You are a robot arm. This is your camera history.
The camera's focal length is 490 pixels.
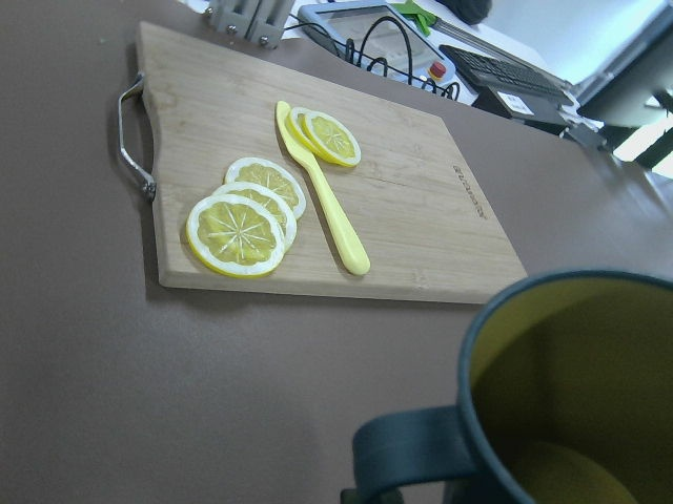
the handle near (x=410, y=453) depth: 0.115 m
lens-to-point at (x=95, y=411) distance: 0.215 m
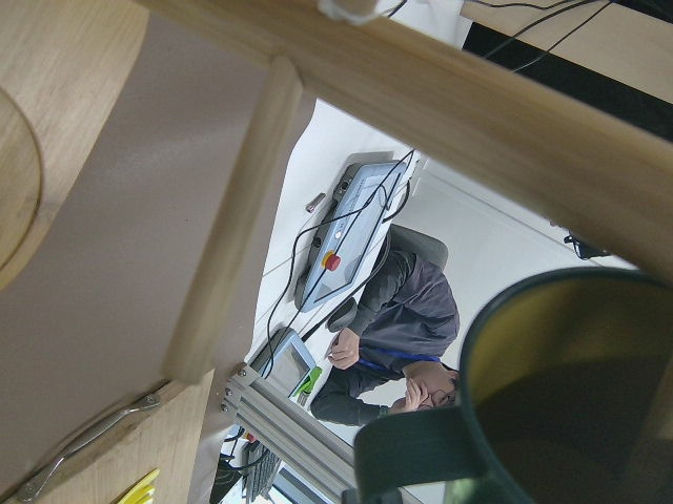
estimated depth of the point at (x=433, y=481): 0.110 m
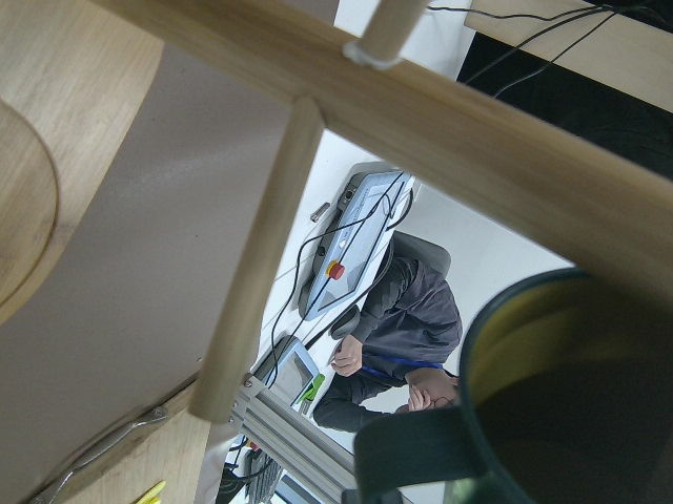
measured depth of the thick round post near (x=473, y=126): 0.106 m
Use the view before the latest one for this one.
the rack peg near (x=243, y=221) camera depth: 0.113 m
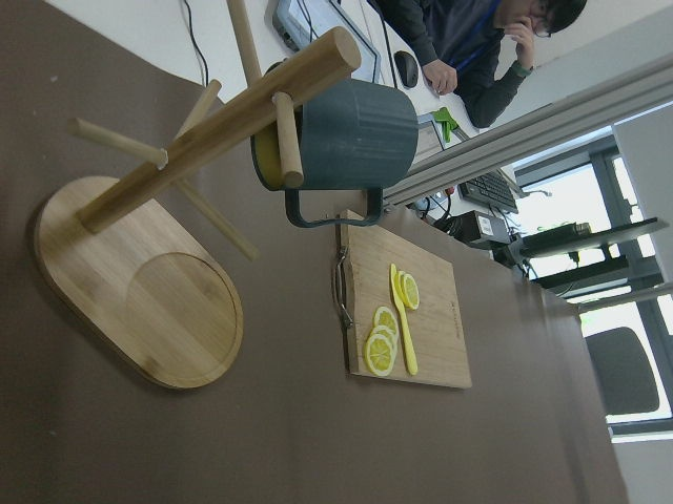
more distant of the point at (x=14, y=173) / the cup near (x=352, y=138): The point at (x=14, y=173)
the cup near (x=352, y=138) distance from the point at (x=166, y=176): 0.134 m
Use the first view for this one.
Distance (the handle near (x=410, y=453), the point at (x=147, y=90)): 0.311 m
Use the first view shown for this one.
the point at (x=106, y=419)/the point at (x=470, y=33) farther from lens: The point at (x=470, y=33)
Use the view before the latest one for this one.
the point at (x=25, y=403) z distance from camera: 0.283 m
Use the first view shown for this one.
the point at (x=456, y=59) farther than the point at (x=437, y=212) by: 0.586 m
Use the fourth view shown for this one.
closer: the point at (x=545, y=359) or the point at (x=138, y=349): The point at (x=138, y=349)
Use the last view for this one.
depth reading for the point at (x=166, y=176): 0.344 m
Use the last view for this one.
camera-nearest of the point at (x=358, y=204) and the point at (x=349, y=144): The point at (x=349, y=144)
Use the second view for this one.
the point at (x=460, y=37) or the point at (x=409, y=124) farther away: The point at (x=460, y=37)
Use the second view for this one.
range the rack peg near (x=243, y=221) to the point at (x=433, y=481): 0.073 m
